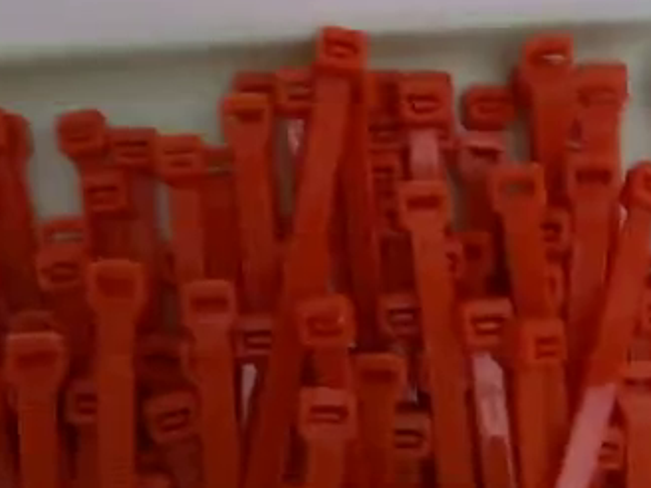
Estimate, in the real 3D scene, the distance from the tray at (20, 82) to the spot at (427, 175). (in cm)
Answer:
8.0 centimetres
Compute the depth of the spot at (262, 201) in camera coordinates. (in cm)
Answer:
14.1 centimetres
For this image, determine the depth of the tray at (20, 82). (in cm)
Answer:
14.7 centimetres
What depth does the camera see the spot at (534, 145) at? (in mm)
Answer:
150 millimetres
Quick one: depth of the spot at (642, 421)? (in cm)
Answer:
13.7 centimetres
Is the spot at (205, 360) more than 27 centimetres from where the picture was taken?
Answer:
no
